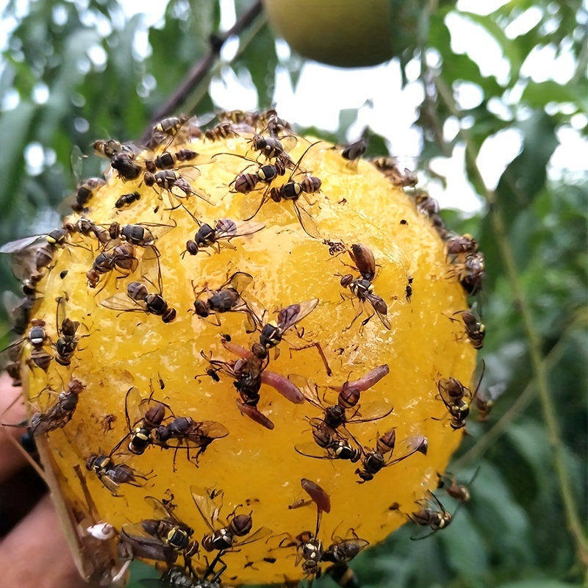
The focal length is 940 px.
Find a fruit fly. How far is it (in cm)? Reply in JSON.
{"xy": [342, 406], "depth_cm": 12.2}
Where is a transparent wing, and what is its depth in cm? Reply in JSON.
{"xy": [236, 228], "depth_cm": 12.4}
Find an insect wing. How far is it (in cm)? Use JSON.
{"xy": [205, 506], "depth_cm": 12.5}
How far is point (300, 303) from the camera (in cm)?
12.2
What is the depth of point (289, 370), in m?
0.123
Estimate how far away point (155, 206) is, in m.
0.131
